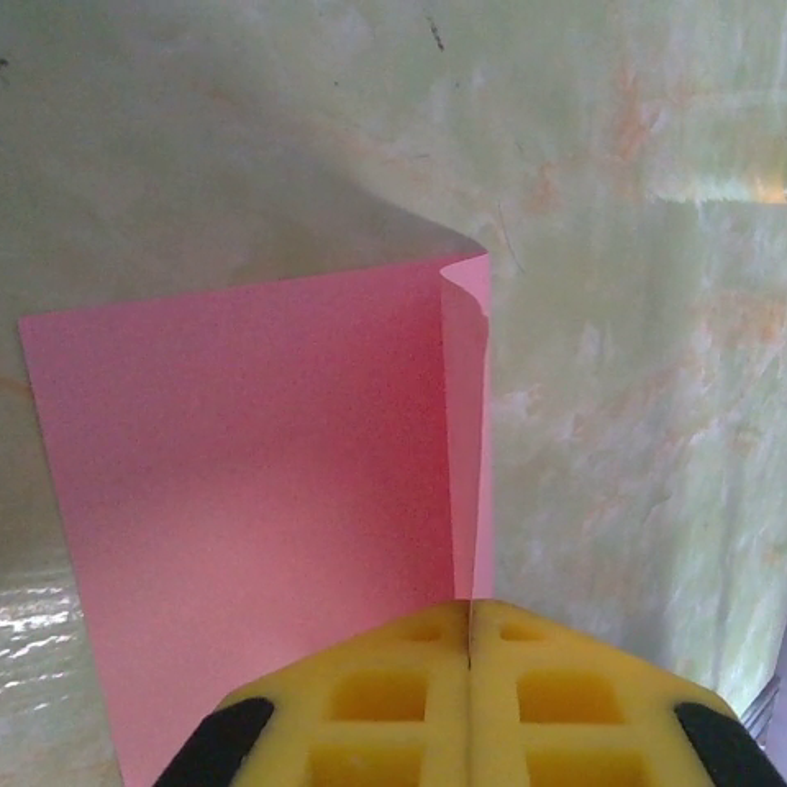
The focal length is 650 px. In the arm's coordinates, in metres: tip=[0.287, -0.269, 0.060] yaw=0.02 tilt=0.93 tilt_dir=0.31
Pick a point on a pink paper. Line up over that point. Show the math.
Pink paper: at (268, 450)
Where the gripper would land: (284, 507)
Error right in the picture ≈ -0.002 m
Error up in the picture ≈ 0.012 m
Picture right, in the arm's axes = (cos(yaw), sin(yaw)) = (cos(0.02), sin(0.02)) = (1.000, 0.020)
Picture up, in the arm's axes = (-sin(yaw), cos(yaw)) = (-0.020, 1.000)
Move = error right × picture right + error up × picture up = -0.002 × (1.000, 0.020) + 0.012 × (-0.020, 1.000) = (-0.002, 0.012) m
New position = tip + move = (0.287, -0.269) + (-0.002, 0.012) = (0.285, -0.257) m
Length of the move = √((-0.002)² + 0.012²) = 0.012 m
Lined up before moving (within 0.02 m)? 0.012 < 0.02, so yes
